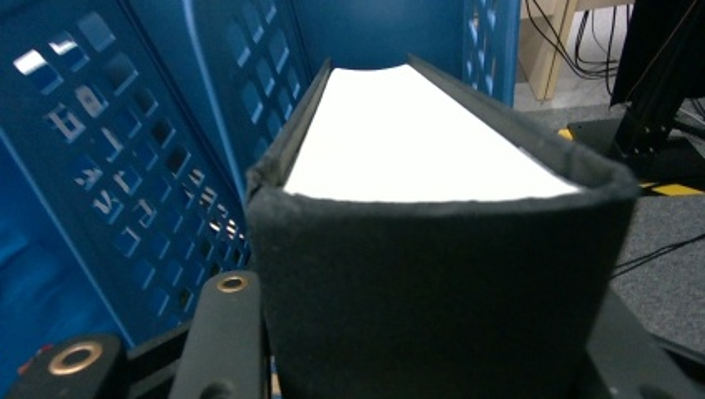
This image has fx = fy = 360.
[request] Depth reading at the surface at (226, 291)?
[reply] 78 mm.
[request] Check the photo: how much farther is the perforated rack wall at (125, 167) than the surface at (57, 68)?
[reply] 36 mm.
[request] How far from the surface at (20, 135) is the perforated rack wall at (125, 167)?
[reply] 51 mm.
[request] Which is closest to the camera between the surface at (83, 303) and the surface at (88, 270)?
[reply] The surface at (88, 270).
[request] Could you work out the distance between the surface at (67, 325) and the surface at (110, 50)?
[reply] 135 mm.
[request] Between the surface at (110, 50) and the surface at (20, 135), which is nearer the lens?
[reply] The surface at (20, 135).
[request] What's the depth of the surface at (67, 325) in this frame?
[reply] 178 mm.
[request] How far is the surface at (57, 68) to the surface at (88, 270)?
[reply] 83 mm.
